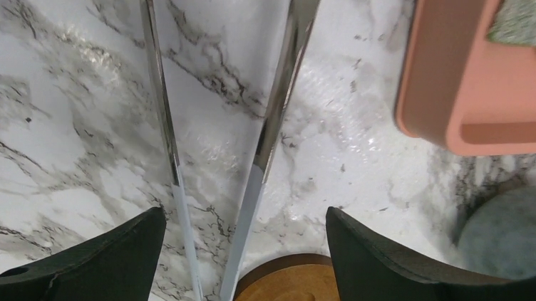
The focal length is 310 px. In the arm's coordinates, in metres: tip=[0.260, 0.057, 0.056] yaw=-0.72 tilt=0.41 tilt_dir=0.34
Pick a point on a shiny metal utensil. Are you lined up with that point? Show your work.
Shiny metal utensil: pixel (268, 138)
Going straight down, the gripper lands at: (231, 169)
Gap right in the picture: about 0.021 m
Gap up in the picture: about 0.020 m
Picture right, in the arm's axes = (cos(yaw), sin(yaw)) = (cos(-0.72), sin(-0.72)) = (0.752, -0.659)
Picture up, in the arm's axes = (-sin(yaw), cos(yaw)) = (0.659, 0.752)
Move = gap right * picture right + gap up * picture up = 0.021 * (0.752, -0.659) + 0.020 * (0.659, 0.752) = (0.029, 0.001) m
Goal = tip + move = (0.260, 0.057) + (0.029, 0.001) = (0.289, 0.058) m
Distance to move = sqrt(0.029^2 + 0.001^2) = 0.029 m
Lined up (within 0.02 m)? 0.029 >= 0.02, so no
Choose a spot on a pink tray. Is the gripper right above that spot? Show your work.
Pink tray: pixel (477, 99)
Going straight down, the gripper lands at: (231, 169)
Gap right in the picture: about 0.137 m
Gap up in the picture: about 0.042 m
Picture right, in the arm's axes = (cos(yaw), sin(yaw)) = (cos(-0.72), sin(-0.72)) = (0.752, -0.659)
Picture up, in the arm's axes = (-sin(yaw), cos(yaw)) = (0.659, 0.752)
Move = gap right * picture right + gap up * picture up = 0.137 * (0.752, -0.659) + 0.042 * (0.659, 0.752) = (0.131, -0.059) m
Goal = tip + move = (0.260, 0.057) + (0.131, -0.059) = (0.391, -0.002) m
Distance to move = sqrt(0.131^2 + (-0.059)^2) = 0.144 m
Lined up (within 0.02 m)? 0.144 >= 0.02, so no
